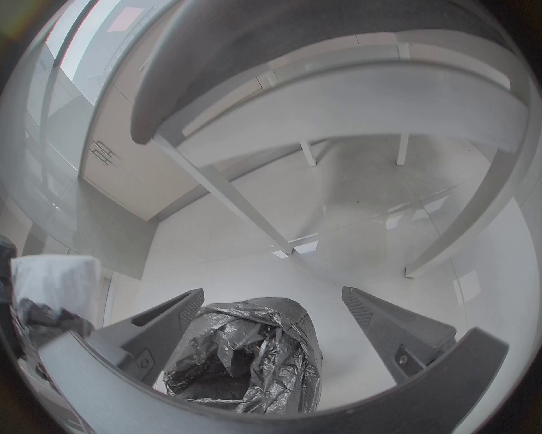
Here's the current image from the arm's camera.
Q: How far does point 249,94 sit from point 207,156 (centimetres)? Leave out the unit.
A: 46
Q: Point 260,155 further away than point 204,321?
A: Yes
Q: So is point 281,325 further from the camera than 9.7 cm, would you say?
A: Yes
